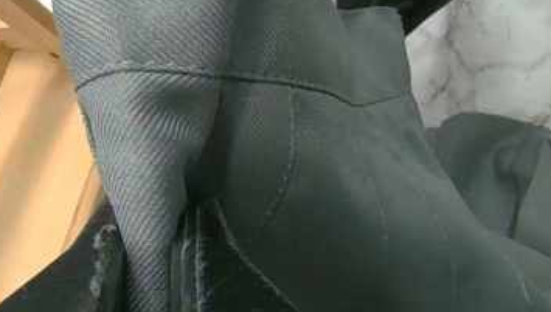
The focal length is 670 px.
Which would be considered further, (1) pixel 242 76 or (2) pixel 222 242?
(1) pixel 242 76

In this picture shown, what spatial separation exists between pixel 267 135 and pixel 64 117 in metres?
0.530

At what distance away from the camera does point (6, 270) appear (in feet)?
1.913

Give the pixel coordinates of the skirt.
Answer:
[230,53]

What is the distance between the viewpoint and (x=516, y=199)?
1.408 ft

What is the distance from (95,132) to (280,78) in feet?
0.164

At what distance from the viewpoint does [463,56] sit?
0.509m

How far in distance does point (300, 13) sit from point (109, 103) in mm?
64

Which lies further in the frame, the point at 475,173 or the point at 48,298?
the point at 475,173

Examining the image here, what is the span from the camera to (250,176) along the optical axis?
0.139m

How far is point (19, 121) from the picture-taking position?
2.140 feet

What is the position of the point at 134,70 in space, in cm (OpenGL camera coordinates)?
(-2.3, 1.4, -10.7)

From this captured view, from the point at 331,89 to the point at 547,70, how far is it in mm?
358

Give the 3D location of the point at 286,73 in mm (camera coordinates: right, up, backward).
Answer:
(2, 18, -149)

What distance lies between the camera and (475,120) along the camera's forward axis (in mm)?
464

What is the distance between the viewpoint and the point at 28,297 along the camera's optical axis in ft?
0.281

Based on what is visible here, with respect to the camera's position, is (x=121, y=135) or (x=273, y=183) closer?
(x=121, y=135)

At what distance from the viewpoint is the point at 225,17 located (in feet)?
0.376
